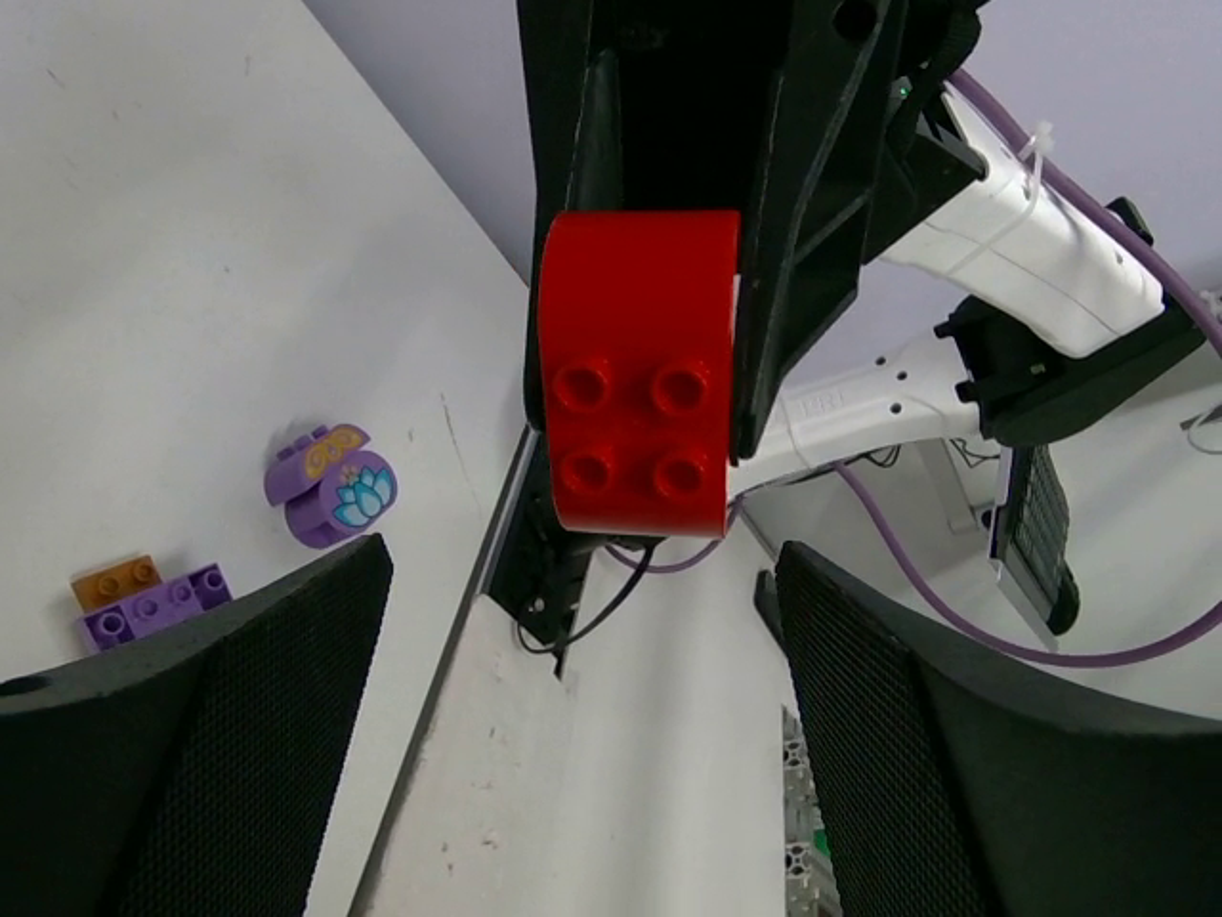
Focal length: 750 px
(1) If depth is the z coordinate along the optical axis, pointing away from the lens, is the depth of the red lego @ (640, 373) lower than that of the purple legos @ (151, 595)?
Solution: yes
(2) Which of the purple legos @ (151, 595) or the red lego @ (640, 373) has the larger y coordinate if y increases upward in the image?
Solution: the red lego
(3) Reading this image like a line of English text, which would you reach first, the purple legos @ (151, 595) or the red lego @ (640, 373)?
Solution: the purple legos
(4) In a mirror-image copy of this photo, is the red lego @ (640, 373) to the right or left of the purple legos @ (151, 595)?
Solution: left
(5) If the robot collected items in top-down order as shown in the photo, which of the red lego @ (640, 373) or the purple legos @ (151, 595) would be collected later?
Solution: the purple legos
